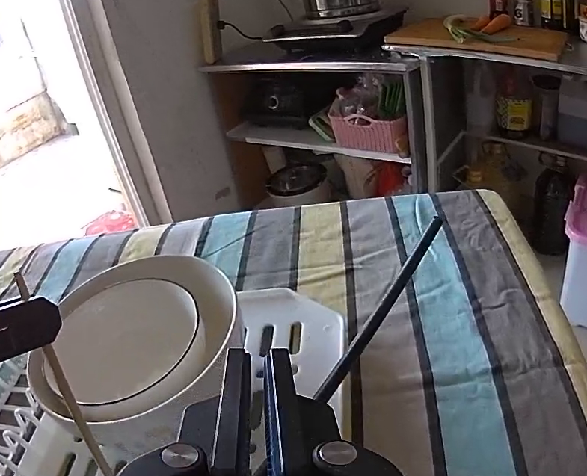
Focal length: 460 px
How far is the point at (x=129, y=16) from me, looking through this camera in cm? A rough figure will do. Say it as you would aloud.
One hundred eighteen centimetres
How far is the point at (x=452, y=155) from me, looking through this camera in cm? A rough figure will do. Say it as you would aloud.
One hundred thirty-two centimetres
How far is the point at (x=562, y=206) from me, looking through this camera in cm? A rough figure will do. Say it as you would aloud.
One hundred twenty-seven centimetres
How far is the point at (x=550, y=164) from me, looking through this camera in cm? A rough figure will do. Say it as you would aloud.
One hundred twenty-nine centimetres
How far is the point at (x=368, y=99) from me, looking through this camera in cm? A rough figure will do. Say it as you would aloud.
One hundred twenty-three centimetres
How far is the point at (x=396, y=267) from me, looking through this camera in cm? A rough figure will do. Say it as you would aloud.
Forty-two centimetres
